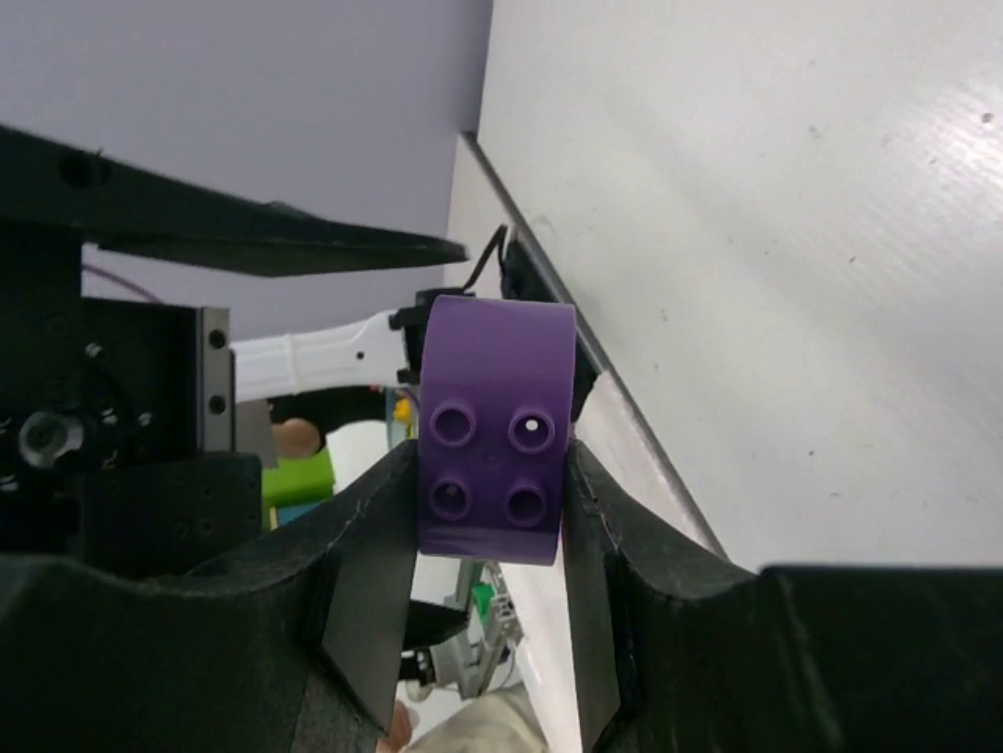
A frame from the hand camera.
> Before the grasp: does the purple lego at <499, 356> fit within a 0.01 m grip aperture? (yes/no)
No.
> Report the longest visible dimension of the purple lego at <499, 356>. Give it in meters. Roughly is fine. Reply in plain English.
The estimated length of the purple lego at <499, 356> is 0.06 m.
